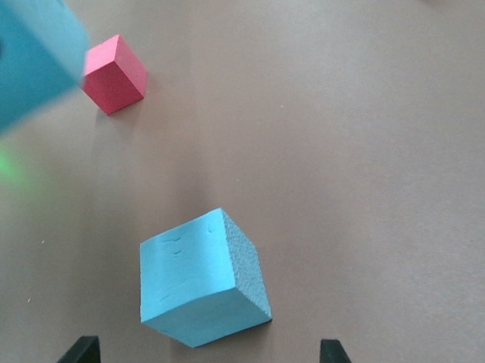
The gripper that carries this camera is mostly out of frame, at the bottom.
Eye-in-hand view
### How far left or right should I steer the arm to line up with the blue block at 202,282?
For the blue block at 202,282: 9 millimeters to the left.

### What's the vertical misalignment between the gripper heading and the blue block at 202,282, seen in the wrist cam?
Move 13 millimeters up.

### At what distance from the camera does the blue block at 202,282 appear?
Roughly 214 millimeters.

